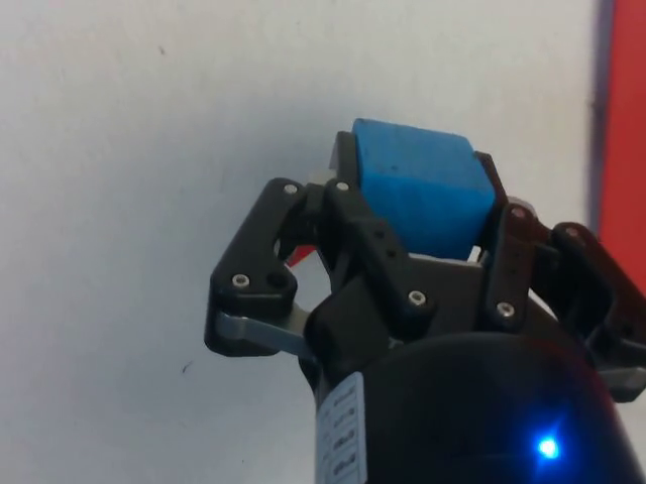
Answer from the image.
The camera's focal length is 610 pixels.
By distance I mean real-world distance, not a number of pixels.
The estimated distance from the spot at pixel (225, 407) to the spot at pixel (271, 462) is 8.1 cm.
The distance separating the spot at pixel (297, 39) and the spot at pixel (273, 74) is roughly 2.4 cm.
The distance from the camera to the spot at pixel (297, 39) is 34.4 cm.
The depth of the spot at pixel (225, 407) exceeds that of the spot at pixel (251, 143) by 13.7 cm.
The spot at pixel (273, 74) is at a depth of 35.4 cm.
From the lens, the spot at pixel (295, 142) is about 37.9 cm away.
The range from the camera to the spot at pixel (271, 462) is 55.9 cm.
